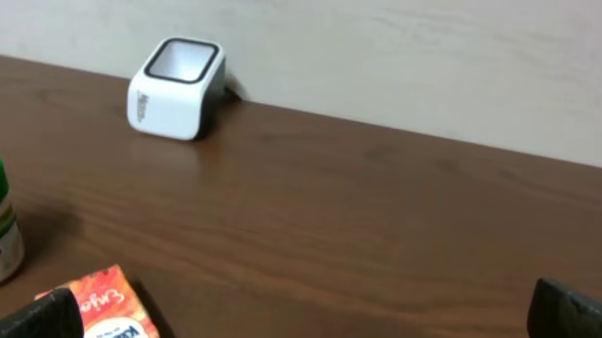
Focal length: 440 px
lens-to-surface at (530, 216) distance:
46 centimeters.
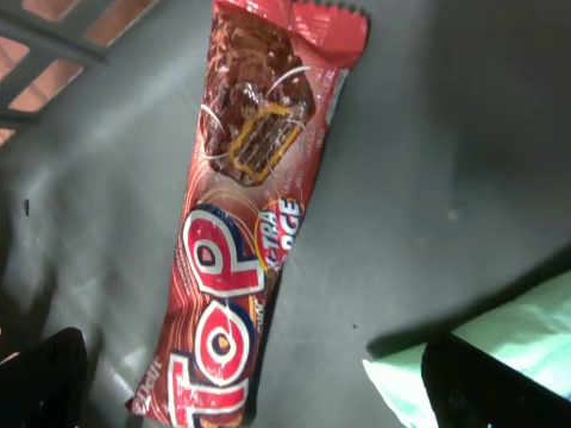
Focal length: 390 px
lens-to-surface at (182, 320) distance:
14 centimeters.
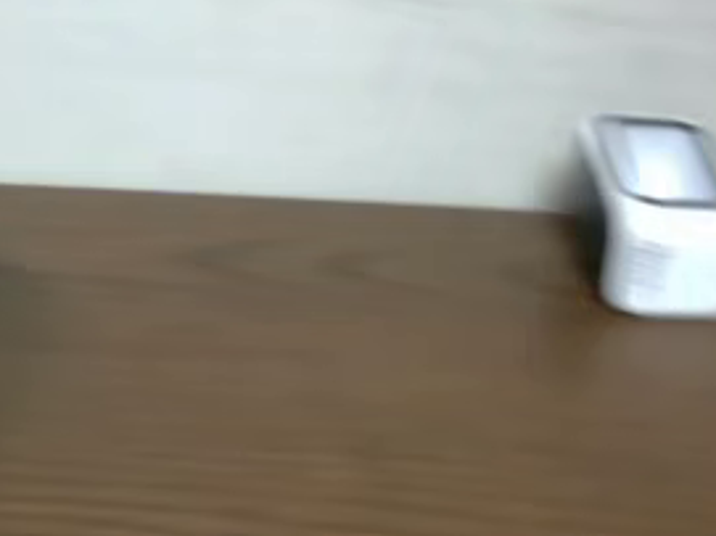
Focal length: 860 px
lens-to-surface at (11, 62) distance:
57 centimeters.
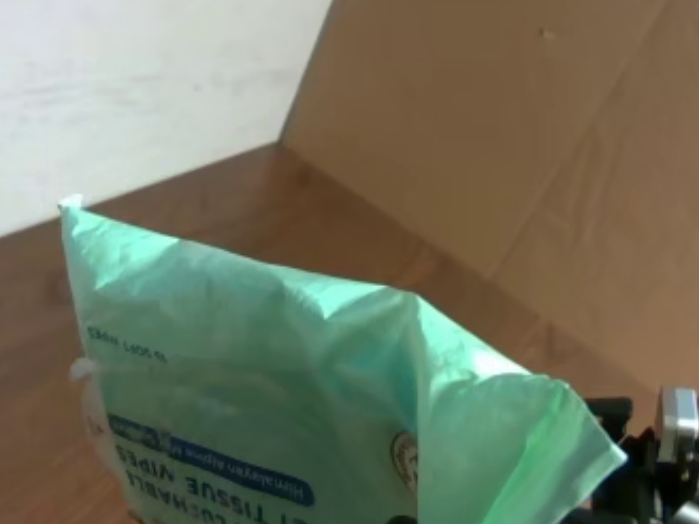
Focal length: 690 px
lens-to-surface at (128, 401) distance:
14 centimeters.
